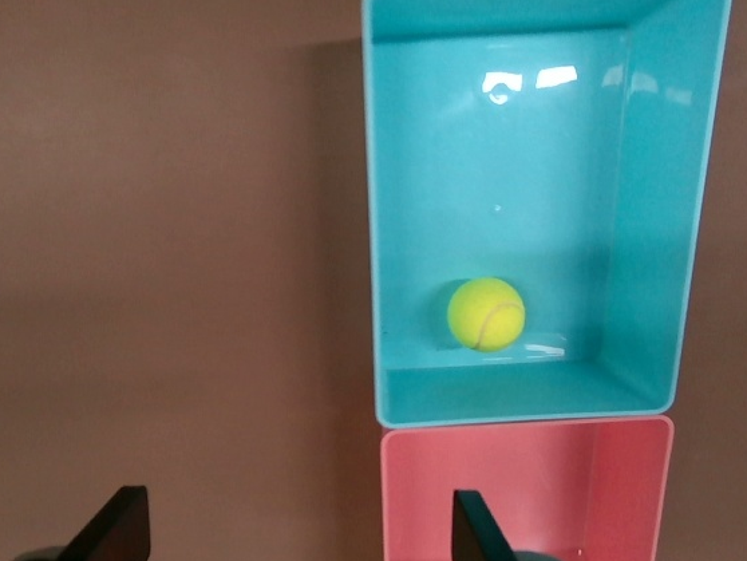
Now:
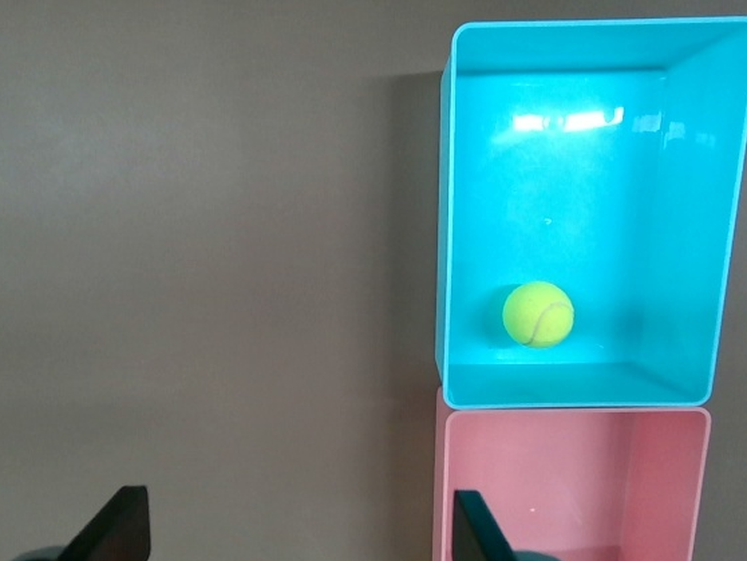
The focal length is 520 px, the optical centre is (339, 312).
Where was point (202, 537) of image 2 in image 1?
hidden
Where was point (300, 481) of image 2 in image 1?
[238, 498]
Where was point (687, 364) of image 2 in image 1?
[649, 366]
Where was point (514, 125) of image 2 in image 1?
[453, 97]
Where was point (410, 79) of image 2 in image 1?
[331, 48]
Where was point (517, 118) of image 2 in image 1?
[456, 89]
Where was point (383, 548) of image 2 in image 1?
out of view
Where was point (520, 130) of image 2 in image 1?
[460, 103]
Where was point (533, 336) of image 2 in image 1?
[479, 341]
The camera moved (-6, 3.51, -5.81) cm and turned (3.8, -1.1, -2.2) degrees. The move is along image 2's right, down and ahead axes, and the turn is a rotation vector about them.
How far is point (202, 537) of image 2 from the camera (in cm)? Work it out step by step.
In image 1: hidden, so can't triangulate
Depth ≈ 60.6 cm
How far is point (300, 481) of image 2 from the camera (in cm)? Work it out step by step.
In image 1: (238, 498)
Lens distortion: small
Without the rotation = (238, 498) rotated by (-3.8, 1.1, 2.2) degrees = (238, 533)
Disparity in x = 238 - 300 = -62 px
Pixels from centre = 238 - 339 = -101 px
Depth = (focal length * move right - pixels from centre * move ahead) / disparity = (520 * (-6) - (-101) * (-5.81)) / (-62) = (-3120 - 586.81) / (-62) = -3706.81 / (-62) = 59.8 cm
